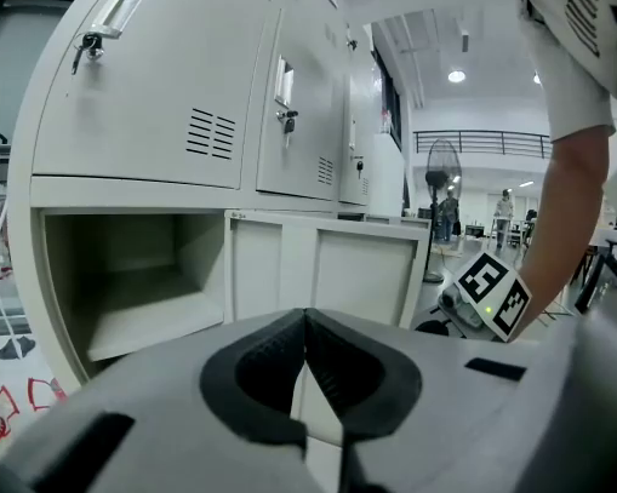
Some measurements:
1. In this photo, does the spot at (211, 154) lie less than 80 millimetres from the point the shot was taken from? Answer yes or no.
No
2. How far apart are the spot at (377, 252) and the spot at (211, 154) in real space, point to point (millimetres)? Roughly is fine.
241 millimetres
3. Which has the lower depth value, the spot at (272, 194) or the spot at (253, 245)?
The spot at (253, 245)
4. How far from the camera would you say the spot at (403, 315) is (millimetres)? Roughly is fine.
185 millimetres
